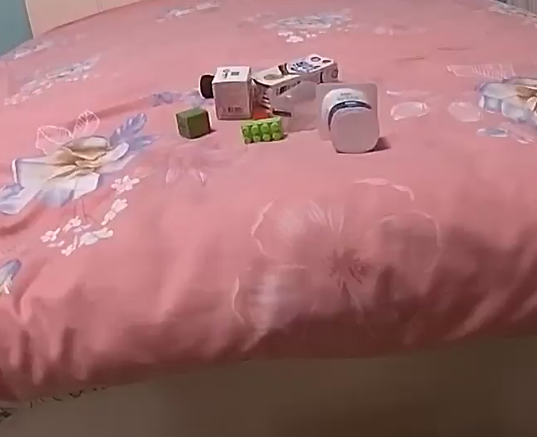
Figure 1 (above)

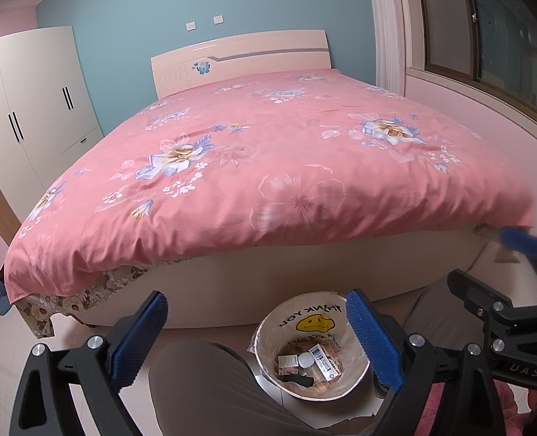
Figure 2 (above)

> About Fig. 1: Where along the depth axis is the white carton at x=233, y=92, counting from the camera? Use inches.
24.1 inches.
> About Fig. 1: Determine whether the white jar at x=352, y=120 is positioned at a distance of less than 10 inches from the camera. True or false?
False.
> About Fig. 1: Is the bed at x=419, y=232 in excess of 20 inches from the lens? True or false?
False.
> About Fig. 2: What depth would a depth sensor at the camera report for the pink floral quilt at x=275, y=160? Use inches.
17.0 inches.
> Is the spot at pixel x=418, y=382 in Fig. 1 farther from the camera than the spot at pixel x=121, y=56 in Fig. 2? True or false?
False.
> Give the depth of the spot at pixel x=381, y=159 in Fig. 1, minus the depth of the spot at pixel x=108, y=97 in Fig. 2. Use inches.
-57.8 inches.
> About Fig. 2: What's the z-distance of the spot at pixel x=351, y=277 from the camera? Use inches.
23.6 inches.
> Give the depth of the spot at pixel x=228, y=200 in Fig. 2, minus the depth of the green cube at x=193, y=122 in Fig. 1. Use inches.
-9.0 inches.
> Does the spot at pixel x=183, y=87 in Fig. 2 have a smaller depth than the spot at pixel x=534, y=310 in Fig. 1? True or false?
False.
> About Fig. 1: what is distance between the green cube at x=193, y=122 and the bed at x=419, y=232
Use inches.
13.2 inches.
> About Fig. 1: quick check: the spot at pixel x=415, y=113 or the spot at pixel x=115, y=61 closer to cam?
The spot at pixel x=415, y=113.
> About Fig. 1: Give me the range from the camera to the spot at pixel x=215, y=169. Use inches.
19.2 inches.
